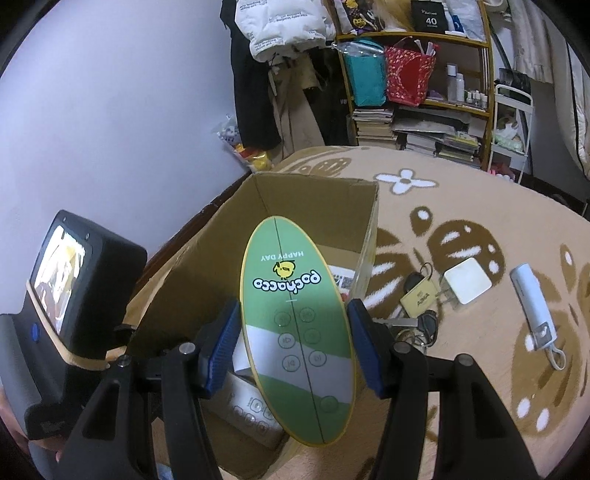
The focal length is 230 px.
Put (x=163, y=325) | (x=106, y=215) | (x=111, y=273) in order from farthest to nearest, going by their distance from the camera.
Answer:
(x=106, y=215)
(x=163, y=325)
(x=111, y=273)

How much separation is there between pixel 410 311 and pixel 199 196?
1.171 meters

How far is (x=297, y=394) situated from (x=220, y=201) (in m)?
1.258

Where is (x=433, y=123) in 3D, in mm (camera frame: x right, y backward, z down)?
(644, -809, -564)

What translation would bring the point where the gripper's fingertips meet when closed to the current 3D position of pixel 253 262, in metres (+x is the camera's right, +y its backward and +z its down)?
(-0.025, -0.004, -0.026)

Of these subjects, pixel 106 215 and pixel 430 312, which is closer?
pixel 430 312

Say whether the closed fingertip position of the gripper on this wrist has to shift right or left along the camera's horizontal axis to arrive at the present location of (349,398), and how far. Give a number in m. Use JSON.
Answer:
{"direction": "right", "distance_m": 0.027}

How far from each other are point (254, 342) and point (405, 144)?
1.133 metres

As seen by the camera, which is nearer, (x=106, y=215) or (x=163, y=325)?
(x=163, y=325)

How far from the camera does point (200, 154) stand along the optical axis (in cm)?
104.1

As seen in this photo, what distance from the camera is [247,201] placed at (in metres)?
0.252

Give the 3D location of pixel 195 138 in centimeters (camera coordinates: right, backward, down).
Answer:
(-50.2, -98.7, -53.8)

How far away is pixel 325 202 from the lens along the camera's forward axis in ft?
0.781

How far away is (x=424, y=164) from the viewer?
1.275ft

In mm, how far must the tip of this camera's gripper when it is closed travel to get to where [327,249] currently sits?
170

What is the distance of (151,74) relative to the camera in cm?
66.0

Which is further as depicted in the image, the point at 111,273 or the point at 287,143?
the point at 287,143

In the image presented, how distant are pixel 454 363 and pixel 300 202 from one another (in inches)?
8.68

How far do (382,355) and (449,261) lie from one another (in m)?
0.227

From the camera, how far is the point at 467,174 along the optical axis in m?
0.336

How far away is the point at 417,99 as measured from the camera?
0.689 metres

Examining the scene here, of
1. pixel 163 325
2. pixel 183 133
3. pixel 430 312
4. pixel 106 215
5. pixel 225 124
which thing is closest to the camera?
pixel 163 325

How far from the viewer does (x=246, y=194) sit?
0.806 ft

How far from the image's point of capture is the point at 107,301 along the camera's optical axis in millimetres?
70

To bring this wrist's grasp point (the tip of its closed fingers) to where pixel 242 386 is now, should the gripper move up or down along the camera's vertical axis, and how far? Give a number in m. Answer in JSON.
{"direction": "down", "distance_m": 0.094}

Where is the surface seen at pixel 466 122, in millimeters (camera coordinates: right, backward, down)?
(789, -709, -561)

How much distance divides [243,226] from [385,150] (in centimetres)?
39.6
